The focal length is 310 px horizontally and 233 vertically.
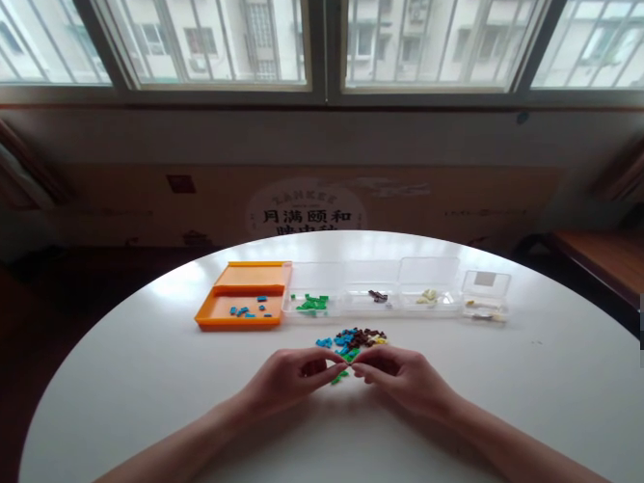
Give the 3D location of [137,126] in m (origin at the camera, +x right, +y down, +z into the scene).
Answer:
(-0.644, -0.514, 1.202)

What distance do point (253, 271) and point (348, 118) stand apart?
939 millimetres

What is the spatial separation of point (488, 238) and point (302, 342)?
4.419ft

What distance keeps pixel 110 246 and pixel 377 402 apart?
162.1cm

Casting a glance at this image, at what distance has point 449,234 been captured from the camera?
1449 mm

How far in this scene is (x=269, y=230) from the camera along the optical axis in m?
1.449

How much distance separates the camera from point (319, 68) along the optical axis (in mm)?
1124

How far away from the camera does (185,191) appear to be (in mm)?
1362

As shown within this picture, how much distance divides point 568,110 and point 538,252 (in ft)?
2.220

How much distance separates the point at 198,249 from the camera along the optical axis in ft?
5.252

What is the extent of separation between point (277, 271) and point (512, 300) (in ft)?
1.313

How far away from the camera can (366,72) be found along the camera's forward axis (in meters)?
1.442

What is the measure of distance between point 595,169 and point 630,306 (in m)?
0.792

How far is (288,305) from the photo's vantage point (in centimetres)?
48.2

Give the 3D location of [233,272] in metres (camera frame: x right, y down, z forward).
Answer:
(-0.165, 0.079, 0.569)

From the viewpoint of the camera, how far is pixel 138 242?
4.993ft

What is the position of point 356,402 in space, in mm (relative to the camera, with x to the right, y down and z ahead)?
(39, 246, 314)

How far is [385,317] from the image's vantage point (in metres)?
0.451
